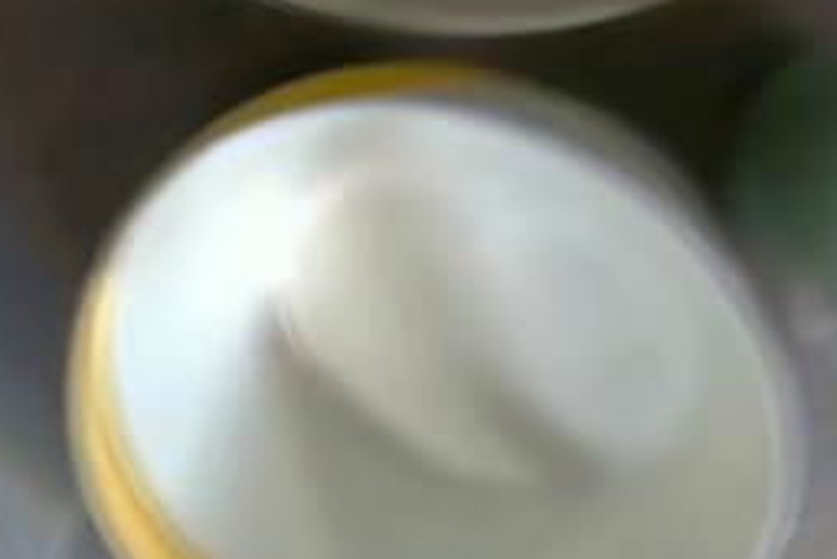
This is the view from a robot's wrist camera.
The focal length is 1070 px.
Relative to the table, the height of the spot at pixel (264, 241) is 4.6 centimetres.
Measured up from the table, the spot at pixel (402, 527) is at 5.7 centimetres.
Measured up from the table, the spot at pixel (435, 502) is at 5.5 centimetres.
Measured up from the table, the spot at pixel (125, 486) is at 6.6 centimetres.
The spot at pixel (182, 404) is 5.9 centimetres above the table.
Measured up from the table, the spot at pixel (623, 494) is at 7.4 centimetres.
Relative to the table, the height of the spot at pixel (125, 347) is 6.5 centimetres.
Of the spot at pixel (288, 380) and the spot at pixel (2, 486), the spot at pixel (288, 380) is higher.
